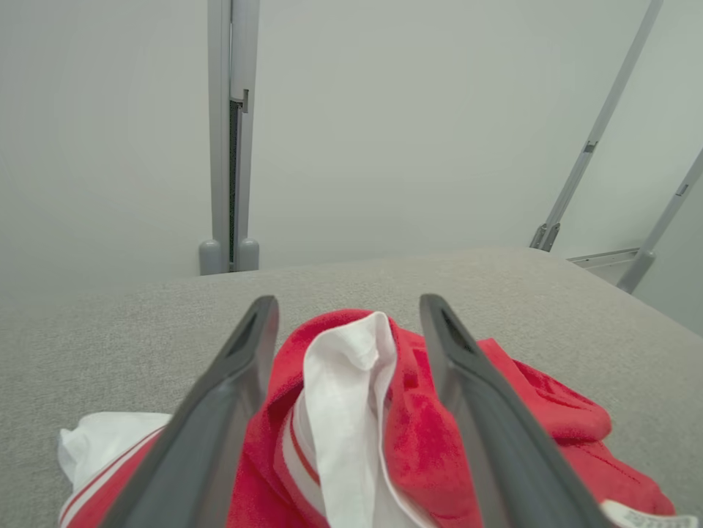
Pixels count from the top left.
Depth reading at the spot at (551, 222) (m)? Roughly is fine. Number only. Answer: 1.18
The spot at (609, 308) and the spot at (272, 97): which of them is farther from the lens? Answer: spot at (272, 97)
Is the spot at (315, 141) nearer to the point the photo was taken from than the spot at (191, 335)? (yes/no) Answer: no
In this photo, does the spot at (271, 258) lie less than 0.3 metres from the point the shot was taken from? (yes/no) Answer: no
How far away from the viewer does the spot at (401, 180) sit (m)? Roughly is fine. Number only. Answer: 0.82
